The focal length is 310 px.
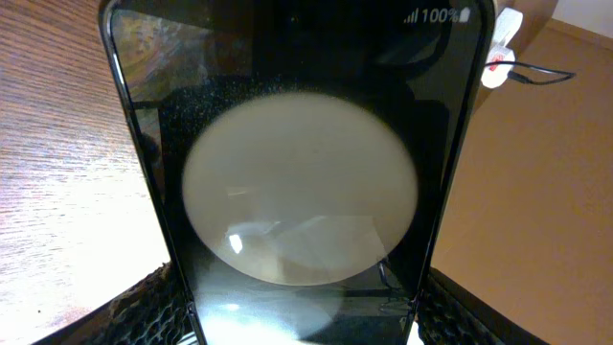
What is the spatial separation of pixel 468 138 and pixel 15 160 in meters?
0.919

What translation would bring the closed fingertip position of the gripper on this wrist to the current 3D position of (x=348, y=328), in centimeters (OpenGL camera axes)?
(1.5, -1.7, -0.6)

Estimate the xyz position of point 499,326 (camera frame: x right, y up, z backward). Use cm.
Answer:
(3.8, -3.0, -6.1)

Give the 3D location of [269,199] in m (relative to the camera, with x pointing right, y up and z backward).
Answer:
(-0.009, -0.007, -0.078)

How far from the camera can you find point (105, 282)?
0.708 feet

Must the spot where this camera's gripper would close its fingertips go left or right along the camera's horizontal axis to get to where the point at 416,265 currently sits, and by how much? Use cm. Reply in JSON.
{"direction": "right", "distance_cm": 3.2}

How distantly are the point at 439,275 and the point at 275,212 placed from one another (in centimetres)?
4.9

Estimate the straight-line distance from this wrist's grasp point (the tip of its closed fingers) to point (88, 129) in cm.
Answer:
12.5

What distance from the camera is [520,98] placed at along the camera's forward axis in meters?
0.798

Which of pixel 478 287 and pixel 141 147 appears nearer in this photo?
pixel 141 147

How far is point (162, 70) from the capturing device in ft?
0.208

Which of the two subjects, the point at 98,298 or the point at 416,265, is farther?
the point at 98,298

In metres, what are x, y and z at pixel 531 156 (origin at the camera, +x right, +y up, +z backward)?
(0.561, 0.041, -0.770)

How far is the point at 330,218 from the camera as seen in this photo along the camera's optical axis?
0.081 meters

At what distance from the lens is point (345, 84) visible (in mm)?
66

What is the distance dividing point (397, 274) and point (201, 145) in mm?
64

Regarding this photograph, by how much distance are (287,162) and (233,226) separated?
24 millimetres

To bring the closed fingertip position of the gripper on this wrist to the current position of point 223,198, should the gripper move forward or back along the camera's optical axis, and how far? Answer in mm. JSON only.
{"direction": "back", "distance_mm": 18}

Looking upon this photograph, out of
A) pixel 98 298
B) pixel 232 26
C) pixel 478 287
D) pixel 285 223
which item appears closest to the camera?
pixel 232 26

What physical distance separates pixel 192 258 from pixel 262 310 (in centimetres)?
2.8

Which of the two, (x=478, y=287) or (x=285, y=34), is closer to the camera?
(x=285, y=34)

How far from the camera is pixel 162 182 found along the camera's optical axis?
0.075m

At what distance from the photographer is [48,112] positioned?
0.129 m

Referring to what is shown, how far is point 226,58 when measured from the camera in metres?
0.063

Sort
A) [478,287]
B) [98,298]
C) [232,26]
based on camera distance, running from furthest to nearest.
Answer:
[478,287] > [98,298] > [232,26]

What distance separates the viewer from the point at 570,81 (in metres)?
0.752
